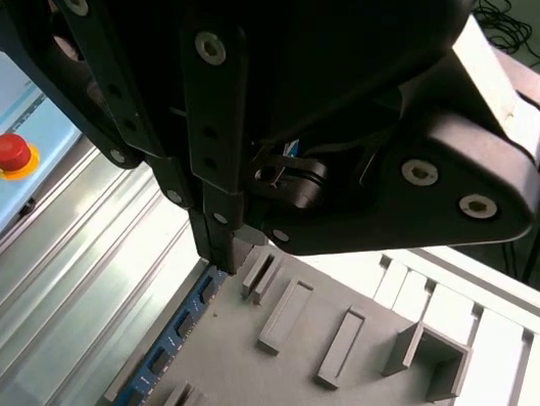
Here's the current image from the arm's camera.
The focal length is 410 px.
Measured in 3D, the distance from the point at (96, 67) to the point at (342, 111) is 5.0 cm.
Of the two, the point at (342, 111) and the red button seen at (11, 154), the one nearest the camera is the point at (342, 111).
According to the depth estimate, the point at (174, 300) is 30.4 cm from the camera.
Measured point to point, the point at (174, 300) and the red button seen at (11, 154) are 17.1 cm apart.
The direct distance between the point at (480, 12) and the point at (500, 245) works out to 105.7 cm.
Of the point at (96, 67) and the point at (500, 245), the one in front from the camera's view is the point at (96, 67).
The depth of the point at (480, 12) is 173.2 cm.
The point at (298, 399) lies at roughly 27.3 cm from the camera.
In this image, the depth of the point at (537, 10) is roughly 172.4 cm.
